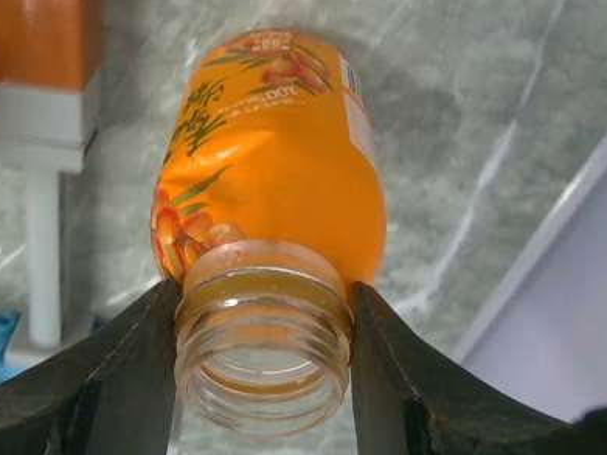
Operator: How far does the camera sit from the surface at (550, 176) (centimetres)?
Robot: approx. 26.4 cm
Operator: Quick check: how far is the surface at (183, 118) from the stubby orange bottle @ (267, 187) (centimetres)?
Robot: approx. 4.3 cm
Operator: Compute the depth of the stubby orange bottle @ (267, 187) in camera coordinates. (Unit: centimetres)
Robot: approx. 14.3 cm
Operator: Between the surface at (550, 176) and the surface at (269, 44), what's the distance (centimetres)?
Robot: approx. 14.4 cm
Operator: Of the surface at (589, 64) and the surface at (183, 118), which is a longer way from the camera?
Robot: the surface at (589, 64)
